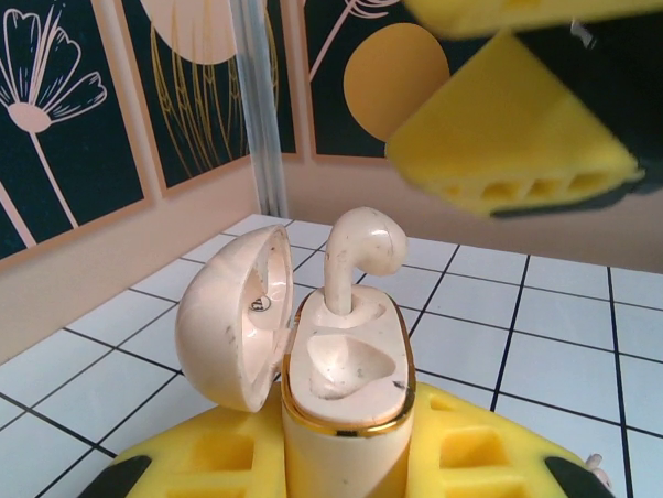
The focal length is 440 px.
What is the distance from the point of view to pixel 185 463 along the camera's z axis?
0.07 m

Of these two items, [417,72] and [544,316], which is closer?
[544,316]

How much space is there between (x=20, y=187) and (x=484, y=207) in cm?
52.5

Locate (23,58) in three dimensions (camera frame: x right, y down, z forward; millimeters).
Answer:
(-328, -203, 462)

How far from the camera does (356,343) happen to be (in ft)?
0.26

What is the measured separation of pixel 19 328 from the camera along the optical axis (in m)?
0.50

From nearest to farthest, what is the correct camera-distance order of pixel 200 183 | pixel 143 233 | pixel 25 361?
pixel 25 361, pixel 143 233, pixel 200 183

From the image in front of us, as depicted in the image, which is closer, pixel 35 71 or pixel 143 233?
pixel 35 71

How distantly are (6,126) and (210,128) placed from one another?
1.016 feet

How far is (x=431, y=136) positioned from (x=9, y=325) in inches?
21.66

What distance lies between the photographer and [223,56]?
0.72 meters

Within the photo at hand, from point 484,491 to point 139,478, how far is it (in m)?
0.05

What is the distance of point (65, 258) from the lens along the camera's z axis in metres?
0.53

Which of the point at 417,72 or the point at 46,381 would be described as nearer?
the point at 46,381

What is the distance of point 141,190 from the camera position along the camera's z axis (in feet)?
2.02

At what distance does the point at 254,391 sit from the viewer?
72mm

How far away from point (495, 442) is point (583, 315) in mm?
497

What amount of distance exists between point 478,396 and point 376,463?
1.209 ft

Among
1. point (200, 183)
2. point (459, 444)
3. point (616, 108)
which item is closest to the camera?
point (459, 444)

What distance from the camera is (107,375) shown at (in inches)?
17.93

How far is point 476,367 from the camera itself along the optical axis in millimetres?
429

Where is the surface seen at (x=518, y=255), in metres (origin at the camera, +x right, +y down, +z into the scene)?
(0.272, 0.009, 0.631)

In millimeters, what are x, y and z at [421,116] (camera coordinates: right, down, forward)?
(24, -35, 116)
